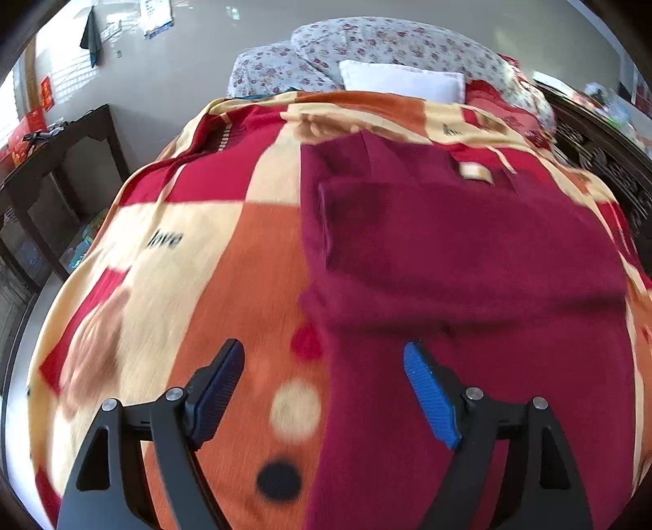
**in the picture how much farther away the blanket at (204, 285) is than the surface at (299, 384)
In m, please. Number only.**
0.031

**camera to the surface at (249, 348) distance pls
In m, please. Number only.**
0.161

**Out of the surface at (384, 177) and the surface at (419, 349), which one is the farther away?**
surface at (384, 177)

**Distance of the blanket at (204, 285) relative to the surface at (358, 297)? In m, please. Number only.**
0.118

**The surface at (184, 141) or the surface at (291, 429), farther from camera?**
surface at (184, 141)

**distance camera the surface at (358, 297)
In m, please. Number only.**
0.161

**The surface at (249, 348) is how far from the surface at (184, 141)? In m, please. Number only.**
0.392

